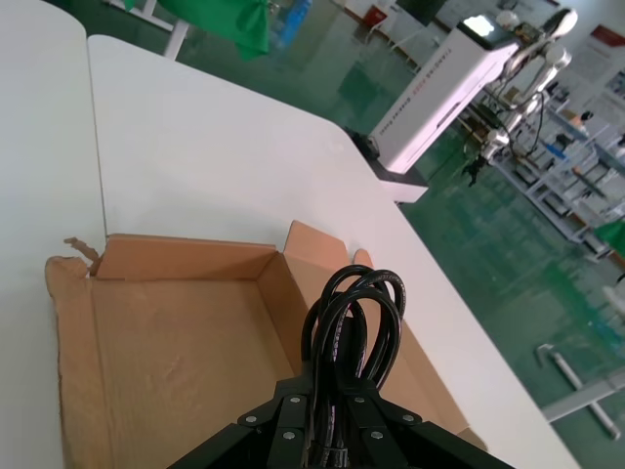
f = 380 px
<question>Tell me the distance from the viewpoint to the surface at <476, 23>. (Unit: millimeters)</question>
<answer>1864</answer>
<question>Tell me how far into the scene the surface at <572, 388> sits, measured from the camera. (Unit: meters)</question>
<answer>1.991</answer>
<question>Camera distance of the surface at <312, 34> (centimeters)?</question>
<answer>411.9</answer>
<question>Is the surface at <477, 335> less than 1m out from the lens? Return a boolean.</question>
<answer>True</answer>
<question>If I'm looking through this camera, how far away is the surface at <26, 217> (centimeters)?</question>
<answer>33.6</answer>
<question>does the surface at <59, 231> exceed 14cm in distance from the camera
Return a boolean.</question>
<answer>True</answer>
